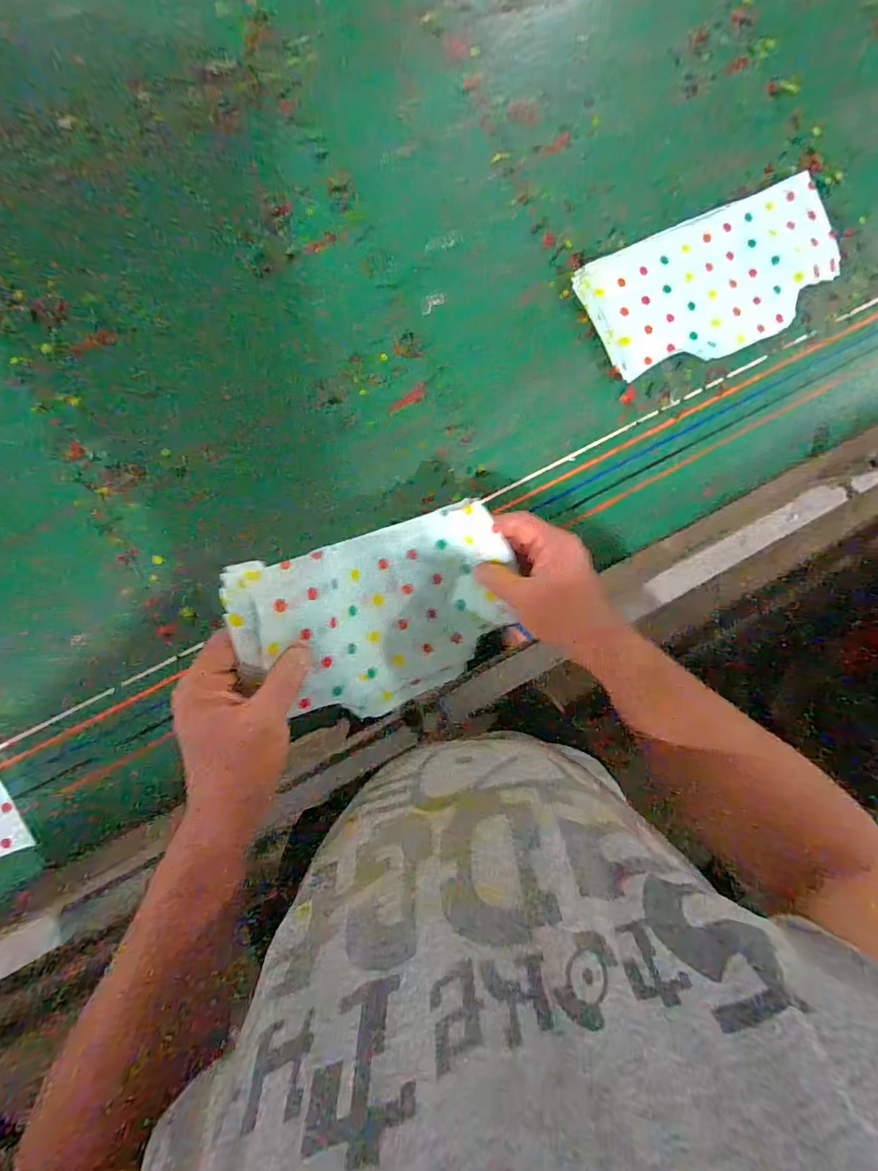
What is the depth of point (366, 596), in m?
0.37
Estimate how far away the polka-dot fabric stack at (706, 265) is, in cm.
55.3
